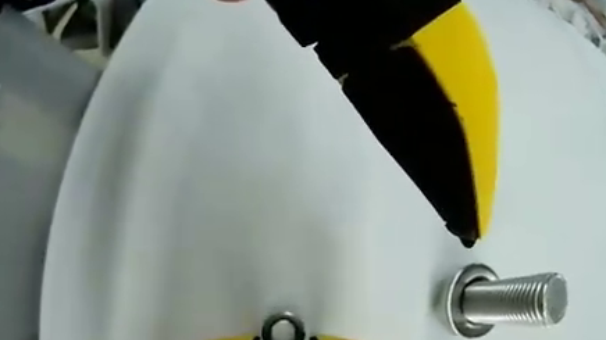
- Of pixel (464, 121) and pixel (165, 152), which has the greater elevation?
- pixel (464, 121)
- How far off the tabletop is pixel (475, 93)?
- 10.2 centimetres
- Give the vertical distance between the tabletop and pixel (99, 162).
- 0.0 centimetres
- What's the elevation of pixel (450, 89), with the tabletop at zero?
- 10.3 centimetres
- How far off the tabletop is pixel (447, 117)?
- 9.9 centimetres
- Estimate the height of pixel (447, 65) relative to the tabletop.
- 10.5 centimetres
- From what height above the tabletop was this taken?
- 13.5 centimetres
